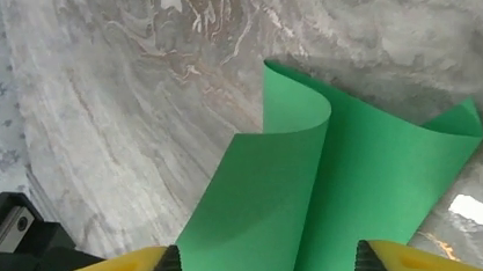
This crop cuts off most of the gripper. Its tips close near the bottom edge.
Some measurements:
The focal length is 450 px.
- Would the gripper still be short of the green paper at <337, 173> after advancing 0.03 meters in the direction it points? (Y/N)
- Y
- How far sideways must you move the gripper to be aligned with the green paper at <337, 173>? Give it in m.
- It's 0.021 meters to the right.
